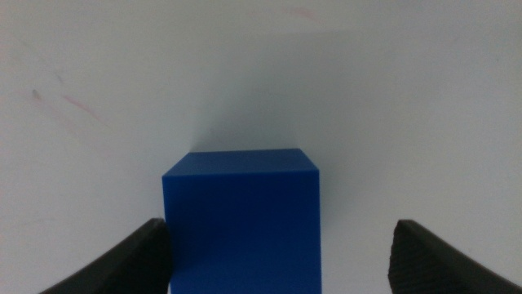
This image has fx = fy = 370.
For alignment with the blue cube, the direction of travel is left.
The blue cube lies ahead of the gripper tips, along the gripper axis, by 0.007 metres.
Measured in the wrist cam image, the blue cube's vertical distance from the end effector's aim line is 0.014 metres up.
